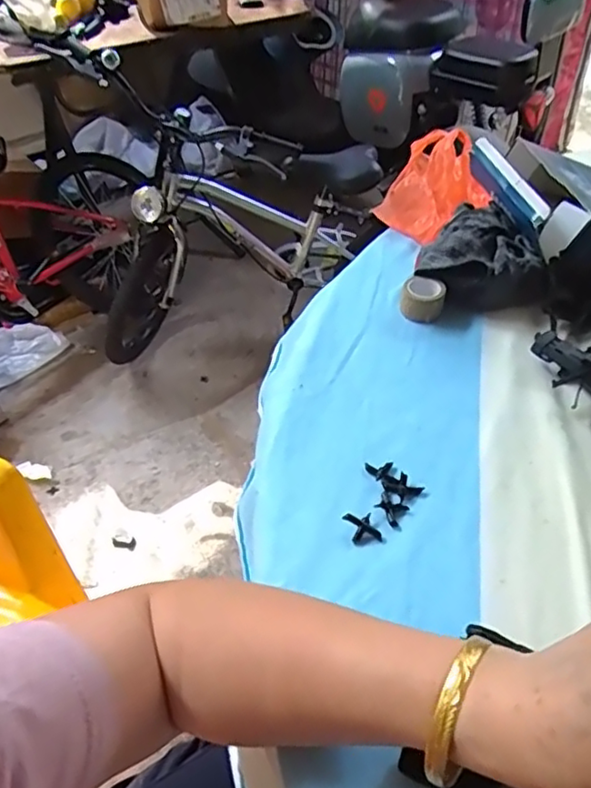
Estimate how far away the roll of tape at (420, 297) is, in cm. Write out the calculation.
Edge pixels: (422, 276), (422, 323)
Actual span: about 4.1 cm
Apparent span = 323 - 276 = 47 px
Focal length: about 610 px
Depth = focal length * actual span / apparent span = 610 * 4.1 / 47 = 53.2 cm
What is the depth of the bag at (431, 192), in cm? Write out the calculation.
Edge pixels: (372, 212), (471, 149)
Actual span: about 12.6 cm
Apparent span = sqrt((471 - 372)^2 + (212 - 149)^2) = 117 px
Depth = focal length * actual span / apparent span = 610 * 12.6 / 117 = 65.7 cm
